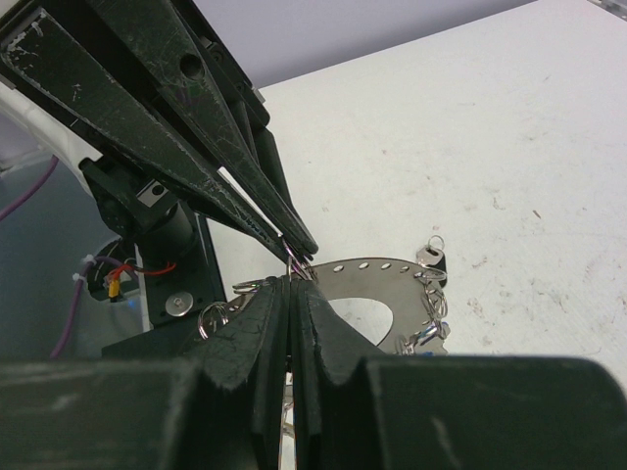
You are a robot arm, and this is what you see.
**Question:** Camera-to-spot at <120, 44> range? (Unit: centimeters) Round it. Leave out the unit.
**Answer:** 14

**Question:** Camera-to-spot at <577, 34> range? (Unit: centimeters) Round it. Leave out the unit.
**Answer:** 67

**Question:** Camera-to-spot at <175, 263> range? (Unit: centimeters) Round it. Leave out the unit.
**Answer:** 47

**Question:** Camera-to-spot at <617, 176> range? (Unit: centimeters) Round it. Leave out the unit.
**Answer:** 49

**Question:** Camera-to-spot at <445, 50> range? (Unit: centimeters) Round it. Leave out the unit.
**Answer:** 69

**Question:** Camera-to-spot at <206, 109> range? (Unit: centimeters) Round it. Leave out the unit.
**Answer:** 15

